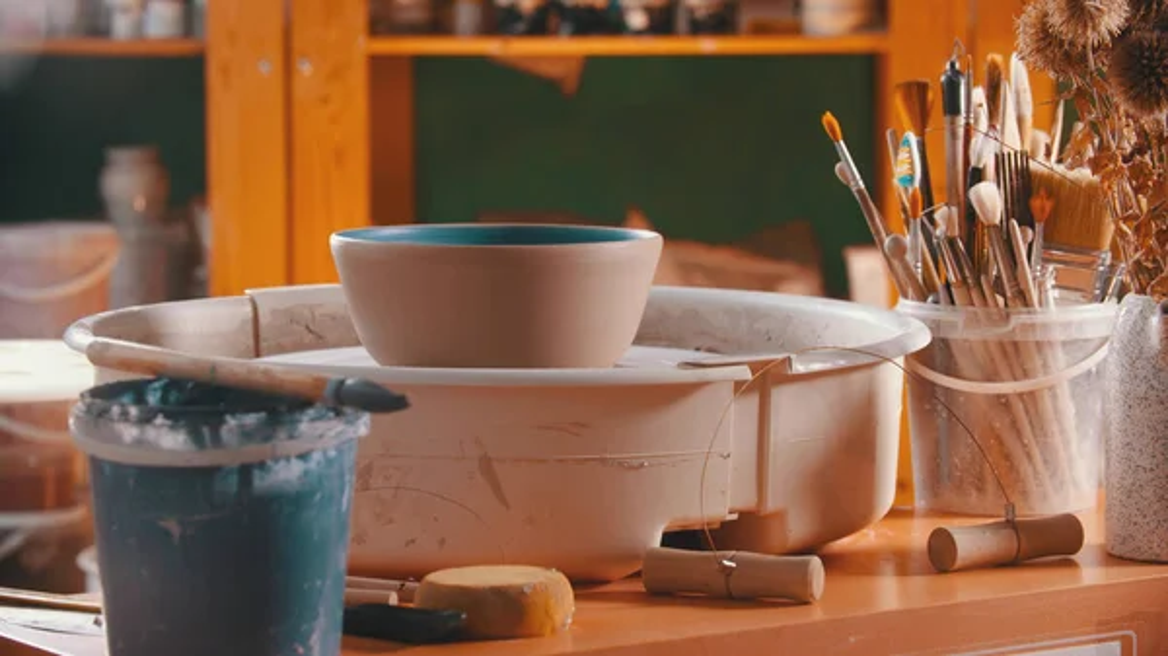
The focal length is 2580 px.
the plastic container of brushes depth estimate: 1.80 m
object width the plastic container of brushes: 0.14 m
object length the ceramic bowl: 0.19 m
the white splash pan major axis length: 0.49 m
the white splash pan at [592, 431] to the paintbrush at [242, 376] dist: 0.25 m
